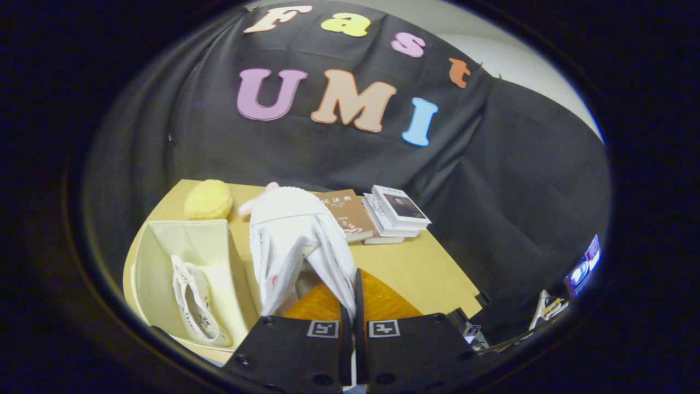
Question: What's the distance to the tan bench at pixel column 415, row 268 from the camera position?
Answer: The tan bench at pixel column 415, row 268 sits about 54.7 cm away.

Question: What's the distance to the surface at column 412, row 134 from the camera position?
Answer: The surface at column 412, row 134 sits about 86.8 cm away.

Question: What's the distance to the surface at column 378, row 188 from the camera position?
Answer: The surface at column 378, row 188 sits about 80.2 cm away.

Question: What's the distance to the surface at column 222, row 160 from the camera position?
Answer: The surface at column 222, row 160 sits about 71.7 cm away.

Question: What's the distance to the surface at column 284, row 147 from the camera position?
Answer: The surface at column 284, row 147 sits about 78.9 cm away.

